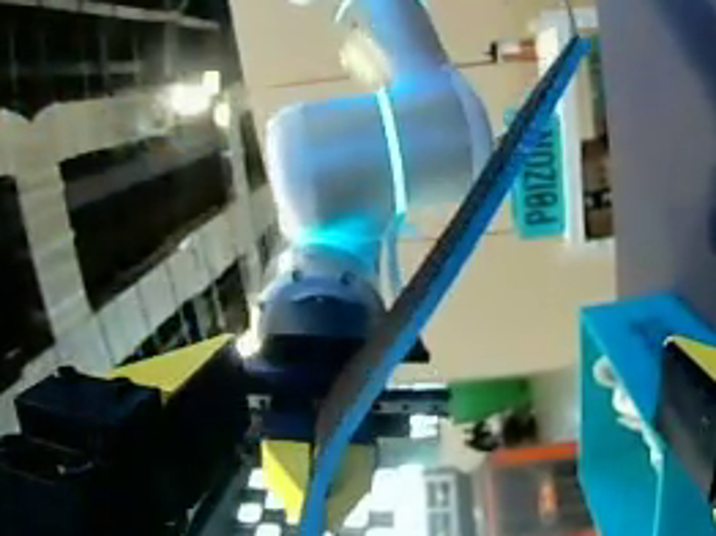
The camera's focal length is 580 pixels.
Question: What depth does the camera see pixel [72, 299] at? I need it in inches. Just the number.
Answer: 207

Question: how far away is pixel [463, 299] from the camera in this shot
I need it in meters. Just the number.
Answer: 2.72

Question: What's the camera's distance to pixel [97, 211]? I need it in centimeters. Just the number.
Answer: 559

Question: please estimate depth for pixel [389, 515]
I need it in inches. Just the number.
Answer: 262

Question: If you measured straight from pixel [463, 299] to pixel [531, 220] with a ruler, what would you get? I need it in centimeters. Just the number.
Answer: 92

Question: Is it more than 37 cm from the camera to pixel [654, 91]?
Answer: Yes.

